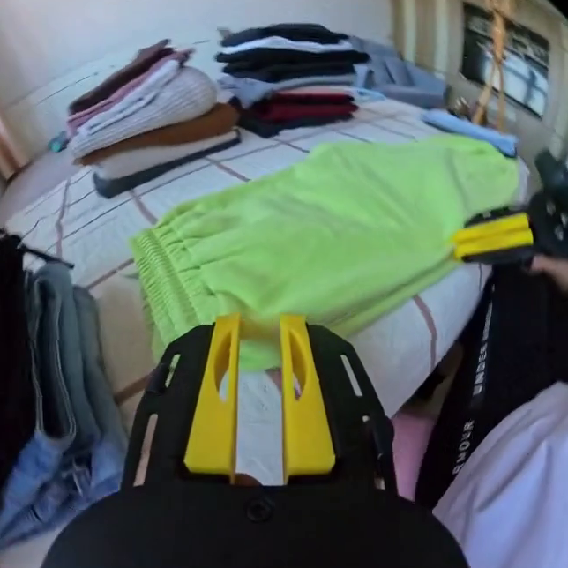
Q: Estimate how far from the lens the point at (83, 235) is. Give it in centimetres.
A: 46.3
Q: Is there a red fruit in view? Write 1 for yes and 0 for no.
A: 0
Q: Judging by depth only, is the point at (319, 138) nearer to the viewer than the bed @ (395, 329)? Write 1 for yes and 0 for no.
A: 0
